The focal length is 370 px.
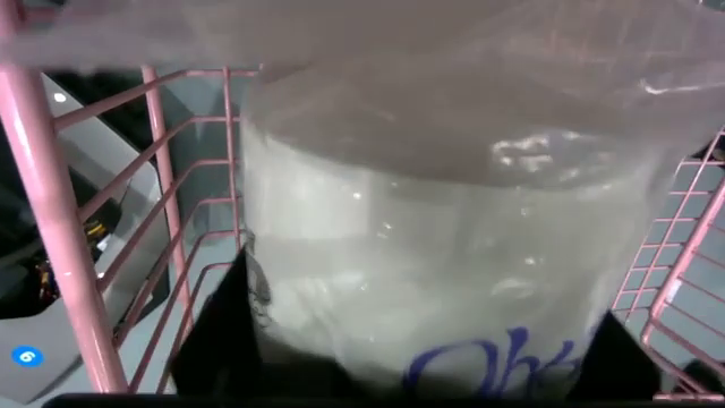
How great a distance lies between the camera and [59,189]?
0.263 feet

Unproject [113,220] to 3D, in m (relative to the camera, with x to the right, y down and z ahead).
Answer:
(-0.383, 0.022, 0.572)

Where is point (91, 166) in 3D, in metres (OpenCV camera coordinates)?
(-0.383, -0.057, 0.522)

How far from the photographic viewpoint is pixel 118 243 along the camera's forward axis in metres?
0.590

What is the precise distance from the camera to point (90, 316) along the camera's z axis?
94 mm

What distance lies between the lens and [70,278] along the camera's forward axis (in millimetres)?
88

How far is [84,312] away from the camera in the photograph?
0.304ft

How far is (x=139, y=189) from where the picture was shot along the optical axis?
1.792 ft

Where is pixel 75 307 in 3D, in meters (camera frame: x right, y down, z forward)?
(-0.071, 0.025, 0.092)

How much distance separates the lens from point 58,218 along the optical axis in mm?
82

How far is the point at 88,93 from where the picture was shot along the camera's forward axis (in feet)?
1.685

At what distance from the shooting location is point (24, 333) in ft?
2.050
